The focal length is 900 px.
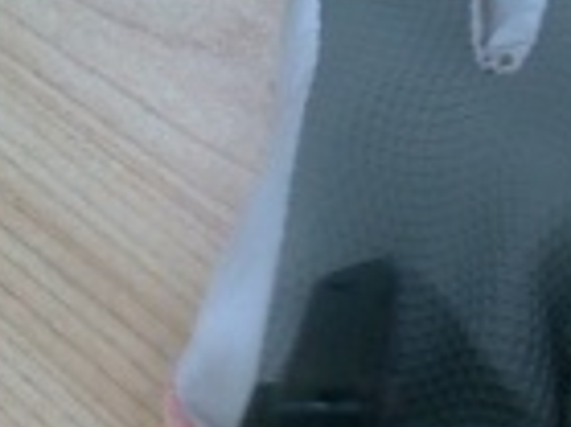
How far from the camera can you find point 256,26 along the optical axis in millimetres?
143

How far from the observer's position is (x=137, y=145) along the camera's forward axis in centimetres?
13.7

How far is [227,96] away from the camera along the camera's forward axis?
0.456ft

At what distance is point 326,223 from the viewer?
0.088 metres

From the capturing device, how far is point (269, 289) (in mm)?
86

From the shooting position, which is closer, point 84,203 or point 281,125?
point 281,125

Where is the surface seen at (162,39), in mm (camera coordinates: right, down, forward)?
(-18, -26, 143)

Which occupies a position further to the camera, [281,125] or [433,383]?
[281,125]

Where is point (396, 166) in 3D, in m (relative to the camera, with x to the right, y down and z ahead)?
(0.012, -0.005, 0.092)

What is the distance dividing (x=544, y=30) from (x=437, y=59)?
0.046 ft

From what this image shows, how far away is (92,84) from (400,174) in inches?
2.58

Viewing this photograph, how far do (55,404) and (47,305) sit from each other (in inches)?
0.55

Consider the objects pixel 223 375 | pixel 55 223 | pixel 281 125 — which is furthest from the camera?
pixel 55 223

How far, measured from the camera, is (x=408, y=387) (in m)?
0.086

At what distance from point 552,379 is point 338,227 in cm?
2.7

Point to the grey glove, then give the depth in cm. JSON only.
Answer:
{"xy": [531, 117], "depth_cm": 9.7}

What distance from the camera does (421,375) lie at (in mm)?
87

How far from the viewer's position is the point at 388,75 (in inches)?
4.25
